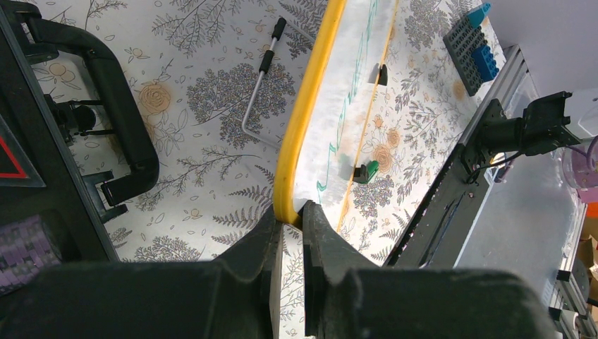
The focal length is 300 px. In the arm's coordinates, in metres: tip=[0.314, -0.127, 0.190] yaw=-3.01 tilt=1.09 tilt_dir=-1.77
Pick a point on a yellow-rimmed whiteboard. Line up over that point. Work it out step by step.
Yellow-rimmed whiteboard: at (320, 147)
Going straight down, the gripper lands at: (202, 210)
Gap right in the image ≈ 0.012 m
Gap up in the image ≈ 0.032 m
Image right, in the arm's axes = (cos(yaw), sin(yaw)) = (cos(-3.01), sin(-3.01)) = (-0.991, -0.131)
Image up, in the arm's axes = (-sin(yaw), cos(yaw)) = (0.131, -0.991)
Move = gap right × image right + gap up × image up = 0.012 × (-0.991, -0.131) + 0.032 × (0.131, -0.991) = (-0.008, -0.033) m
New position = tip + move = (0.314, -0.127) + (-0.008, -0.033) = (0.306, -0.160) m
Length of the move = √((-0.008)² + (-0.033)²) = 0.034 m
Lined up already (within 0.02 m)? 0.034 ≥ 0.02, so no
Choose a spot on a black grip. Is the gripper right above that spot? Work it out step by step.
Black grip: at (281, 24)
Going straight down, the gripper lands at: (202, 210)
Gap right in the image ≈ 0.078 m
Gap up in the image ≈ 0.220 m
Image right, in the arm's axes = (cos(yaw), sin(yaw)) = (cos(-3.01), sin(-3.01)) = (-0.991, -0.131)
Image up, in the arm's axes = (-sin(yaw), cos(yaw)) = (0.131, -0.991)
Move = gap right × image right + gap up × image up = 0.078 × (-0.991, -0.131) + 0.220 × (0.131, -0.991) = (-0.048, -0.228) m
New position = tip + move = (0.314, -0.127) + (-0.048, -0.228) = (0.266, -0.355) m
Length of the move = √((-0.048)² + (-0.228)²) = 0.233 m
Lined up (within 0.02 m)? 0.233 ≥ 0.02, so no
